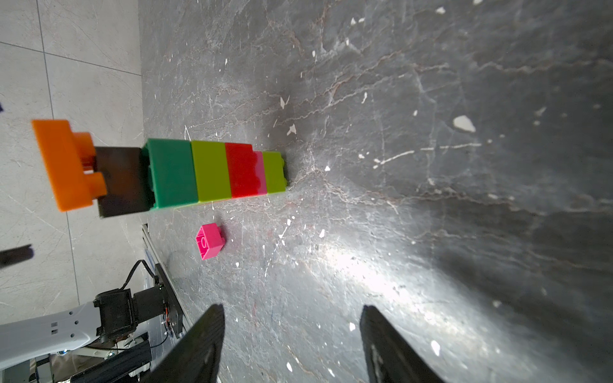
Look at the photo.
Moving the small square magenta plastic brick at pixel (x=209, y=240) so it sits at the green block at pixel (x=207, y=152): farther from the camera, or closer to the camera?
closer
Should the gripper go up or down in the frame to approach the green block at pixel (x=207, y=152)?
up
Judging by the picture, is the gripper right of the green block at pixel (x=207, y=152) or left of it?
right
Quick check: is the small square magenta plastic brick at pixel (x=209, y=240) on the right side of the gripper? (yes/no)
no
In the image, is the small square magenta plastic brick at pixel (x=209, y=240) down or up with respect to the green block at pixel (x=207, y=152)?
down
